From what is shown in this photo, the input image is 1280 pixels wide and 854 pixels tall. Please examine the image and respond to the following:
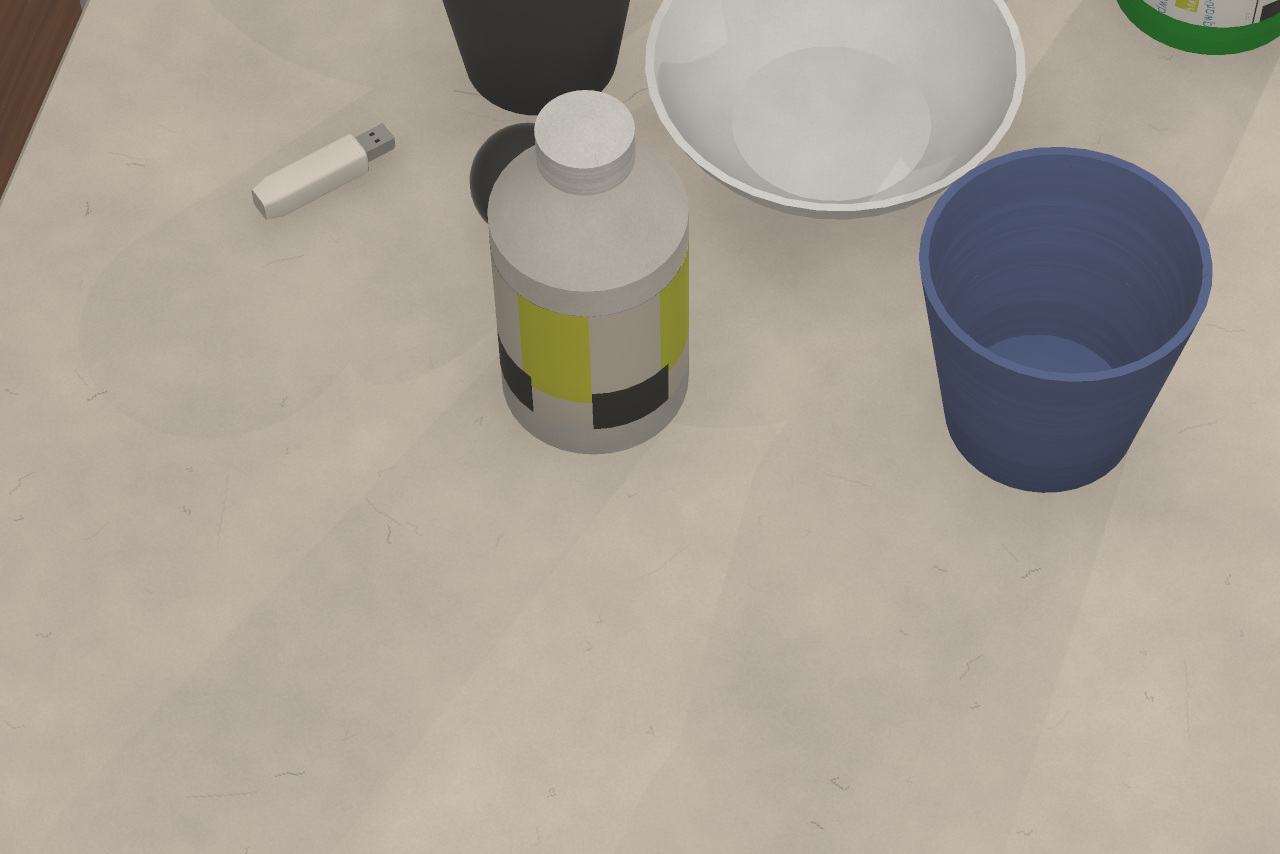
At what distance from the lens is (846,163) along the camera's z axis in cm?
108.4

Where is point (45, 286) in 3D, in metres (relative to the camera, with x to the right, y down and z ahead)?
(-0.202, -0.048, 1.064)

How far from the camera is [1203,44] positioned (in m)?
1.110

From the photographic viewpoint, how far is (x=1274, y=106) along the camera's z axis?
1.101m

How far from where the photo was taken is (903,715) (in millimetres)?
968

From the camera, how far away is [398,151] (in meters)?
1.095

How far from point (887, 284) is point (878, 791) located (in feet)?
0.629

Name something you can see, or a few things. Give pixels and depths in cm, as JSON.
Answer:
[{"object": "plug", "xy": [320, 172], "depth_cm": 107.5}, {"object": "cup", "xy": [1061, 304], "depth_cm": 103.1}]

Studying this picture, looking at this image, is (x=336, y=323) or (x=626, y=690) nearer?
(x=626, y=690)

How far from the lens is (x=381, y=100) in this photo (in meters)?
1.108

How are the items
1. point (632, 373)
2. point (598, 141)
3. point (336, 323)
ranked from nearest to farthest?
point (598, 141)
point (632, 373)
point (336, 323)

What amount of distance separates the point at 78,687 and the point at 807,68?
0.340 metres

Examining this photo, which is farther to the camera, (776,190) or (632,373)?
(776,190)

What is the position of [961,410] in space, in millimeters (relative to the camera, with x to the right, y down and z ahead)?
(102, -5, 990)

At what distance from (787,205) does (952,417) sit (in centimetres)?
9.1

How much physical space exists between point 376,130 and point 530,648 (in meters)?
0.210

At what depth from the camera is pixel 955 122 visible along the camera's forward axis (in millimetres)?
1085

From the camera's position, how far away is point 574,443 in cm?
101.9
